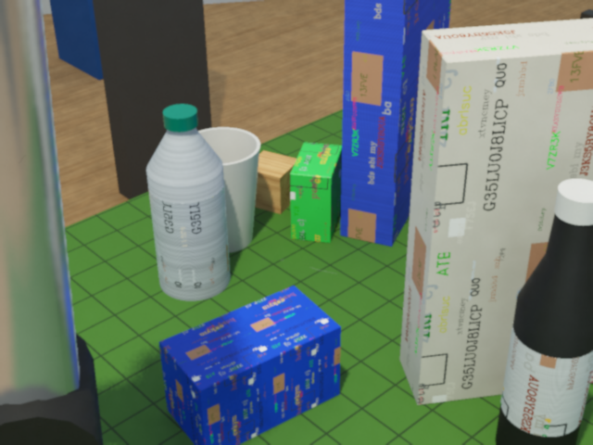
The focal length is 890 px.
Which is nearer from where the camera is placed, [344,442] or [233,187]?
[344,442]

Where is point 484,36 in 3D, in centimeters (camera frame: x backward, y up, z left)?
(-60.7, 12.6, -12.8)

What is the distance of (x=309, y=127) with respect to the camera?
3.809 feet

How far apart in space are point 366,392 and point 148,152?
2056 mm

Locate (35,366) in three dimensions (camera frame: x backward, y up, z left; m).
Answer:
(-0.441, -0.071, 0.129)

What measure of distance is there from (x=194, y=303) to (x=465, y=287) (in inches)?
11.35

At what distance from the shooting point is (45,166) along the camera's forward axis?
0.40 m

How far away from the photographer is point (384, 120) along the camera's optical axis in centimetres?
85.6

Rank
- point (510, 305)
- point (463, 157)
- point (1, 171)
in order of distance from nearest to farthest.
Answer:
point (1, 171) < point (463, 157) < point (510, 305)

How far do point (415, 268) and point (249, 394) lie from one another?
0.16 m

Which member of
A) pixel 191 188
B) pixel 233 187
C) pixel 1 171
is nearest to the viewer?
pixel 1 171

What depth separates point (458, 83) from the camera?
58.1 centimetres

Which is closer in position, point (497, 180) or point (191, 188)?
point (497, 180)

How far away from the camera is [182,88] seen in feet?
8.86

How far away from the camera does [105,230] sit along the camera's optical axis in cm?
96.1

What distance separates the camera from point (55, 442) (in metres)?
0.45

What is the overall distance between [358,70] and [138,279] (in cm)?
29.7

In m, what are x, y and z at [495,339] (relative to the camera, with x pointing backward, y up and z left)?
(-0.709, -0.093, -0.158)

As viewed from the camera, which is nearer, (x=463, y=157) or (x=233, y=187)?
(x=463, y=157)

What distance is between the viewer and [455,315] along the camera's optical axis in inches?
27.11

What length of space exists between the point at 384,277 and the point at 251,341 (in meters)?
0.23

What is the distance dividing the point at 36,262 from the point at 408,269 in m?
0.37

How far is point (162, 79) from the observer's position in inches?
103.71
